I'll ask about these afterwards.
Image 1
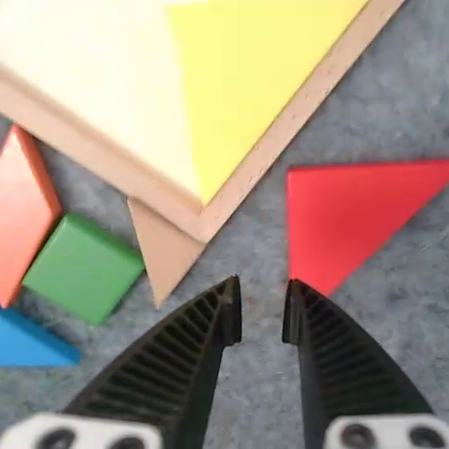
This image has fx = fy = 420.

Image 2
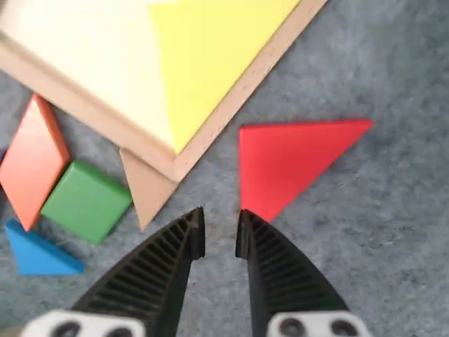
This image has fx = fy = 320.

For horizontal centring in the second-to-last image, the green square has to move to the right.
